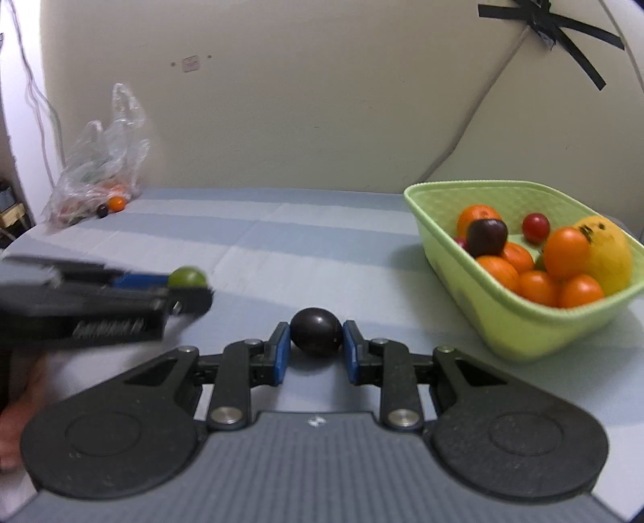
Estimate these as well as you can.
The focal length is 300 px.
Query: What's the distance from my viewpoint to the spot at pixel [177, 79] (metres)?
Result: Estimated at 0.405 m.
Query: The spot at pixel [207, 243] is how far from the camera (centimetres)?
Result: Somewhere near 28.7 cm.
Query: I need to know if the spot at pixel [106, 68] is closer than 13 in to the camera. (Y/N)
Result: N
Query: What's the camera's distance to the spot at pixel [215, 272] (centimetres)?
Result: 23.9 cm, roughly.
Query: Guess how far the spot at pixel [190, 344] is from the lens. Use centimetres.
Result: 17.0 cm, roughly.
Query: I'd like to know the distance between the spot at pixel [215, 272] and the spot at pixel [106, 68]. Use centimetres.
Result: I get 59.5 cm.
